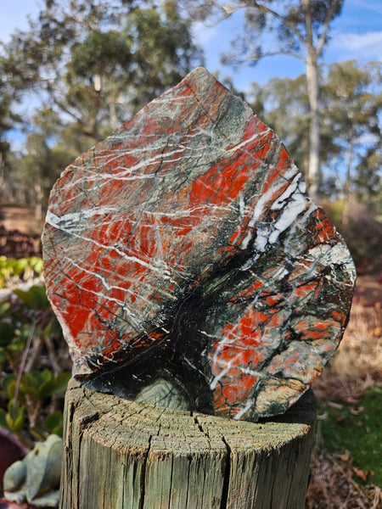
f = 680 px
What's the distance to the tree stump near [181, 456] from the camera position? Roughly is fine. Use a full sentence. From the look of it, the tree stump near [181, 456] is 47 centimetres from the camera.
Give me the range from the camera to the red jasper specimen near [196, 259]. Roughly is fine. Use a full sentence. The distance between the lens and the red jasper specimen near [196, 259] is 50 centimetres.
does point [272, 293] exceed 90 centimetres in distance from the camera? No
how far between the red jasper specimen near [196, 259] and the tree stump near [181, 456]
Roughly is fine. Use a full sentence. The actual distance between the red jasper specimen near [196, 259] and the tree stump near [181, 456] is close to 14 centimetres.
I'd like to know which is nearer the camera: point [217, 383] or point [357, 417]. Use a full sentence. Of point [357, 417] and point [217, 383], the one nearer the lens is point [217, 383].
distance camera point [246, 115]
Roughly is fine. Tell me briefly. The distance between the lens and point [246, 115] is 50 centimetres.
